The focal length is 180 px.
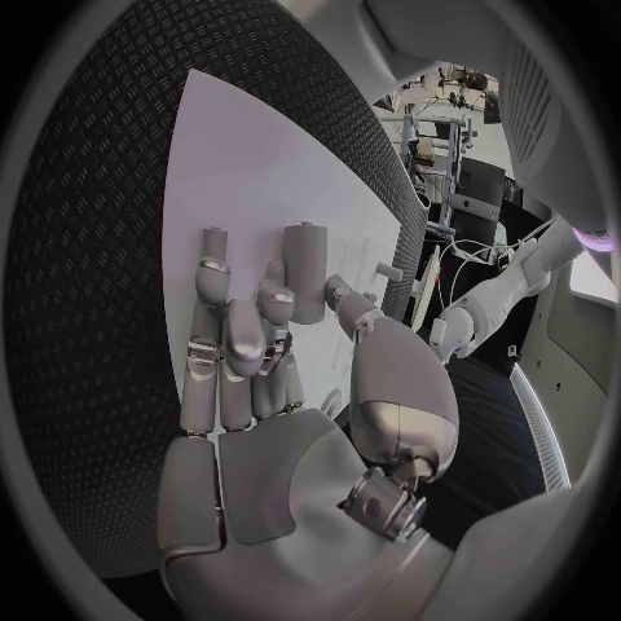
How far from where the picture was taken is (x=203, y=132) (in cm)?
6.8

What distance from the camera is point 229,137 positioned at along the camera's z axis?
0.261ft

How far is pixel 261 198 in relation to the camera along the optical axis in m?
0.11

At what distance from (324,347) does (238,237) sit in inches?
6.53

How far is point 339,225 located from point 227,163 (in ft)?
0.41

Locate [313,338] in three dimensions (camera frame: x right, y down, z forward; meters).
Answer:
(0.009, 0.029, 0.209)

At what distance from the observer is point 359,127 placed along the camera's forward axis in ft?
0.50

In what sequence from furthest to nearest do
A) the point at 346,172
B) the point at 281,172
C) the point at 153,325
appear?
the point at 346,172 → the point at 281,172 → the point at 153,325

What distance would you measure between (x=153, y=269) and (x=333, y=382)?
294mm

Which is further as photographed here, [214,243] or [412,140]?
[412,140]

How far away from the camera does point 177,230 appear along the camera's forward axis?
0.08 m

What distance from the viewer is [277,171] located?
0.361 ft

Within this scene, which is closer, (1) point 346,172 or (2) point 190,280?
(2) point 190,280

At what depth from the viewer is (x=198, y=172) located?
0.248ft

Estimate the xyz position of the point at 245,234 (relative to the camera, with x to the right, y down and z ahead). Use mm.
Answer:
(-42, -41, 110)

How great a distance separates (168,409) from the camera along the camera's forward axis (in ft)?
0.34

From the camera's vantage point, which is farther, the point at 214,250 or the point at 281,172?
the point at 281,172

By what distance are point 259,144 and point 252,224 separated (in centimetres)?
4.5

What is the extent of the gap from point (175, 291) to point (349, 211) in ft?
0.59

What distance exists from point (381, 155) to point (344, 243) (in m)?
0.14

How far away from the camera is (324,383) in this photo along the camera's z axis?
27.5 centimetres

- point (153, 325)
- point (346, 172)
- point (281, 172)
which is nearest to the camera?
point (153, 325)

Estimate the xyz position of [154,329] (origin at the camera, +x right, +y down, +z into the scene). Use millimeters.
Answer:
(-97, 10, 85)
